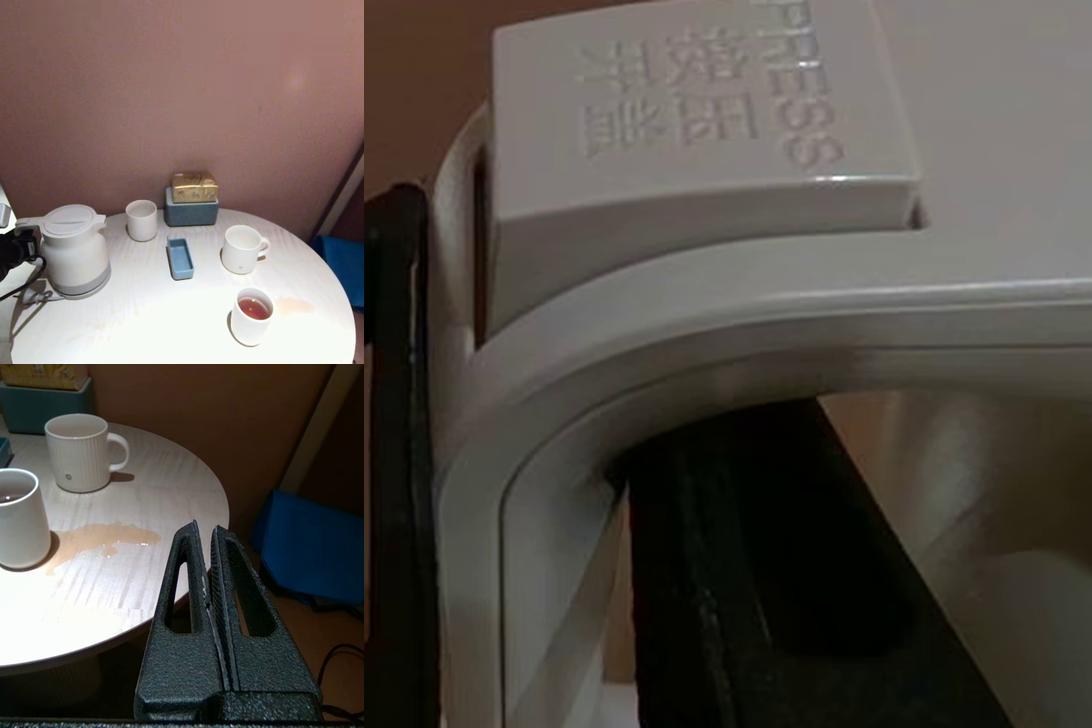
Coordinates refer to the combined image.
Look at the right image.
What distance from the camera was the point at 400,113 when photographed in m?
0.472

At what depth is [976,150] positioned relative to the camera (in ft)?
0.399

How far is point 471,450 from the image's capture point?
0.368 ft

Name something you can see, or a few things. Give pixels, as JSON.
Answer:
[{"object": "raised button marked PRESS", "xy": [702, 113]}]

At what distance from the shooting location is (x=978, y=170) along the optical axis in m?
0.121

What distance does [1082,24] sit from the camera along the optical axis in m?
0.132
